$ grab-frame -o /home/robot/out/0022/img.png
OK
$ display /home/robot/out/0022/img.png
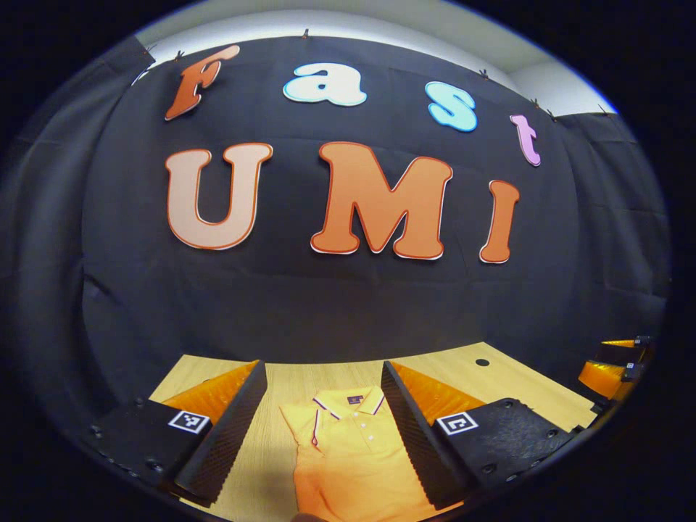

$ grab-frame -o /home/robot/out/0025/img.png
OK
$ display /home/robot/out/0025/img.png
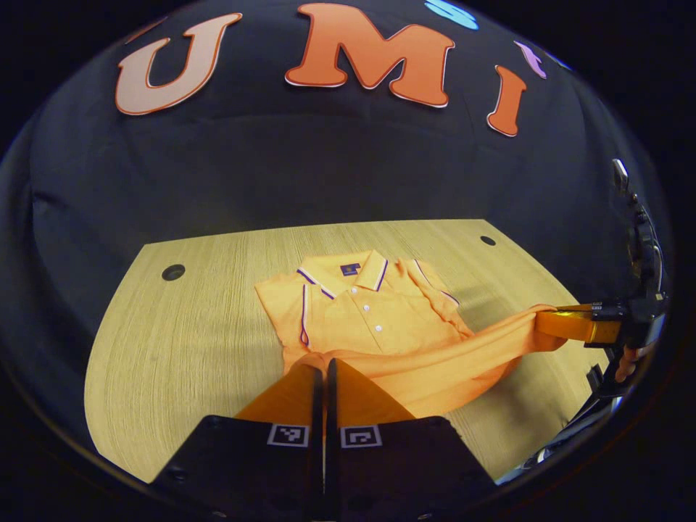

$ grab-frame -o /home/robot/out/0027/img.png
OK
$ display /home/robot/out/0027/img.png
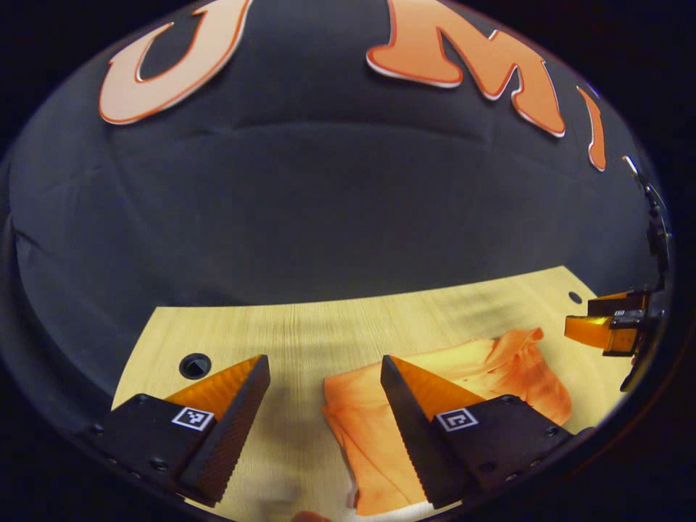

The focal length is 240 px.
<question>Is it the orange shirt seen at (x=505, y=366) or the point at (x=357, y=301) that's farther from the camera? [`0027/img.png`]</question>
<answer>point at (x=357, y=301)</answer>
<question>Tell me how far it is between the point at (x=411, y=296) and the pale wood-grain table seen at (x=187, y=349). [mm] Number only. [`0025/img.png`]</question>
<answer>387</answer>
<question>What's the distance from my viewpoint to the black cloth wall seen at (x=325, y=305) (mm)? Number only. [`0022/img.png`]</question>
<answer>615</answer>
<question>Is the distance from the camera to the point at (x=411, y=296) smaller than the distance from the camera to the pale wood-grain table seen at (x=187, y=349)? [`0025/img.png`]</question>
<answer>No</answer>
